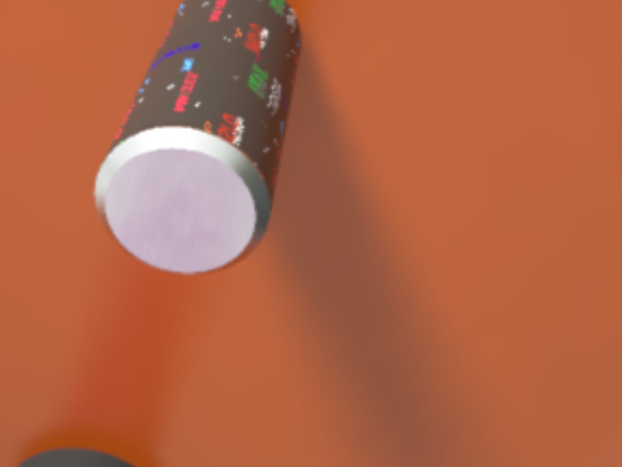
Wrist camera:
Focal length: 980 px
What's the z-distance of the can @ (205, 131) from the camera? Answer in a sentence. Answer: The can @ (205, 131) sits 11.2 inches from the camera.
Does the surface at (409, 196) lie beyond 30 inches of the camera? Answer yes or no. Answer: no
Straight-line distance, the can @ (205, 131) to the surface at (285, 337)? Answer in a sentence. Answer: The straight-line distance between the can @ (205, 131) and the surface at (285, 337) is 9.0 inches.
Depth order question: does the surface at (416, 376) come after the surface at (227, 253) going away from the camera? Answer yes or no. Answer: yes
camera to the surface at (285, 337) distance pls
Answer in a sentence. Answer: The surface at (285, 337) is at a depth of 19.6 inches.
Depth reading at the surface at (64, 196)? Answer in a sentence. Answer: The surface at (64, 196) has a depth from the camera of 18.0 inches.
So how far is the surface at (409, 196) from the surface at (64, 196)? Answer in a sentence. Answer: The distance from the surface at (409, 196) to the surface at (64, 196) is 6.3 inches.
